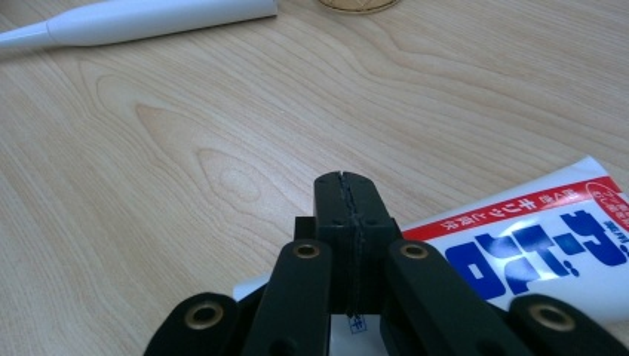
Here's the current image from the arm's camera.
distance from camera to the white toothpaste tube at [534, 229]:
0.107 metres
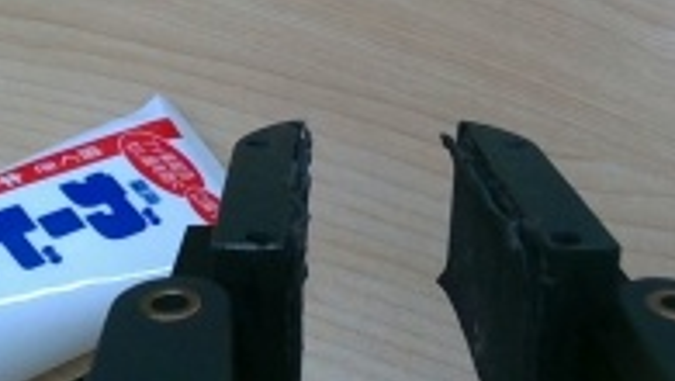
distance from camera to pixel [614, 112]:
0.222 metres
